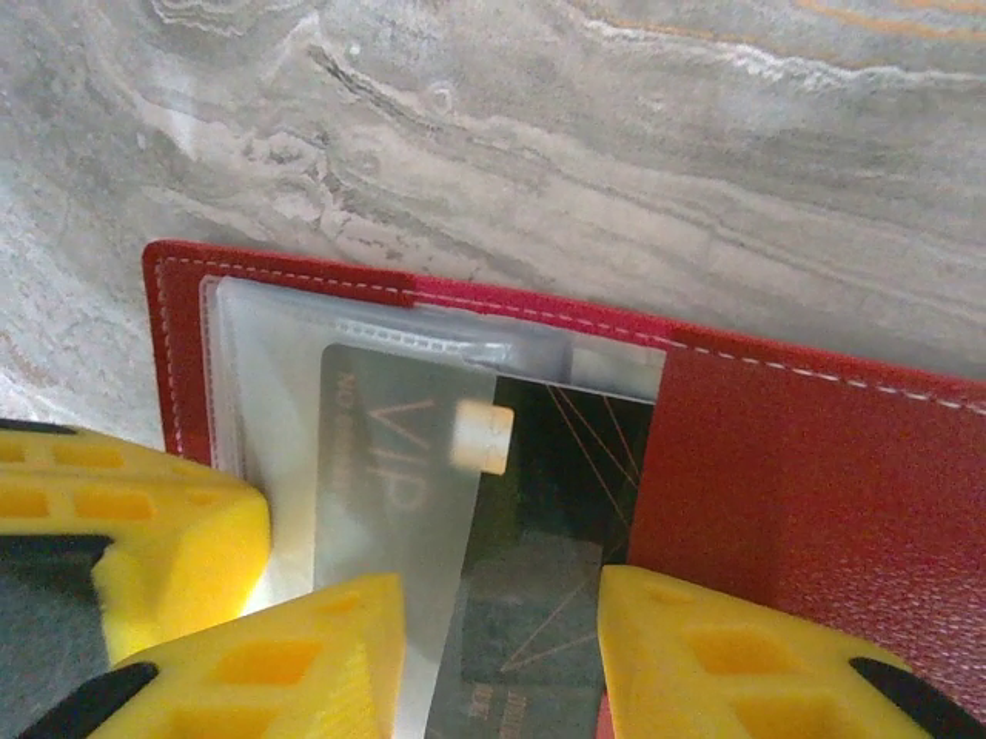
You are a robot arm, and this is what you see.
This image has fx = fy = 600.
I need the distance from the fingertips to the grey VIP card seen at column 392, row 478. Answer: 0.03 meters
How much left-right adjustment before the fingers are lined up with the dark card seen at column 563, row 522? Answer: right: 0.01 meters
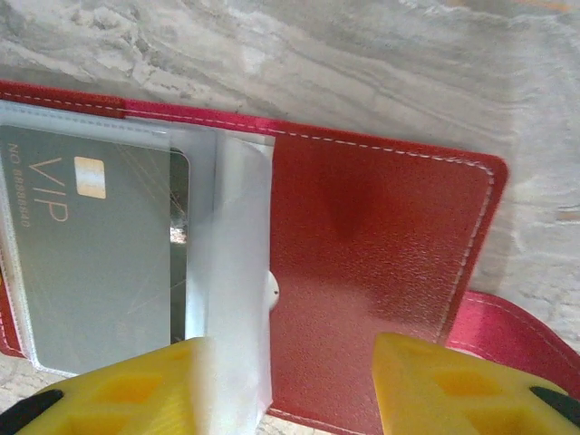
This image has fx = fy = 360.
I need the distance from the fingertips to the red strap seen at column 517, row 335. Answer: 0.07 meters
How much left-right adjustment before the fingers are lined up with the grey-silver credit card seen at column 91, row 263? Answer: left: 0.06 meters
